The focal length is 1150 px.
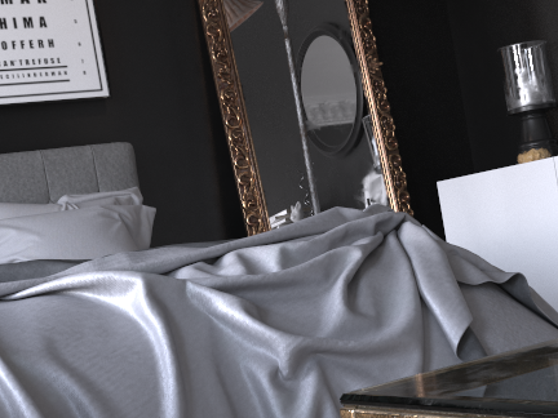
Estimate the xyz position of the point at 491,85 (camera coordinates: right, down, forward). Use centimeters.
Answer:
(119, -70, 638)

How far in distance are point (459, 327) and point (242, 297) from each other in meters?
0.57

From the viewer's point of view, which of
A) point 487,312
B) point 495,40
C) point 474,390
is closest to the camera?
point 474,390

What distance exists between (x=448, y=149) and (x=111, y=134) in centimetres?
198

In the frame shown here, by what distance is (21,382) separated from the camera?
8.48 ft

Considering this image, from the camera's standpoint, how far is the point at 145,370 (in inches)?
106

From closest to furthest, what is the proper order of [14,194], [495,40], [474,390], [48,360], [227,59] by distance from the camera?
[474,390]
[48,360]
[14,194]
[227,59]
[495,40]

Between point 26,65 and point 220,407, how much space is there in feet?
10.3

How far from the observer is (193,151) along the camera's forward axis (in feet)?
19.2

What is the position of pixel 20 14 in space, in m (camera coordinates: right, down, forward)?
(-1.17, -0.89, 5.48)

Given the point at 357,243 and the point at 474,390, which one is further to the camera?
the point at 357,243

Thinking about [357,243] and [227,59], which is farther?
[227,59]

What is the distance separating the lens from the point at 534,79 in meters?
5.71

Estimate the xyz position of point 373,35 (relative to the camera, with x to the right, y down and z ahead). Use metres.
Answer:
(0.53, -0.97, 6.40)

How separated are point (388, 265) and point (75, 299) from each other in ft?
2.71

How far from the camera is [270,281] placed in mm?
2953

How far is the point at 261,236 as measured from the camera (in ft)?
10.8

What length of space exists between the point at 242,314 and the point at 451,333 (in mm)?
555

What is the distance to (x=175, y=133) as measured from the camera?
581 centimetres

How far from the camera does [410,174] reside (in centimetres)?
641

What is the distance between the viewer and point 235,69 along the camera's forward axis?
232 inches

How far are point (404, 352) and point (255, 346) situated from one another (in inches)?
15.0
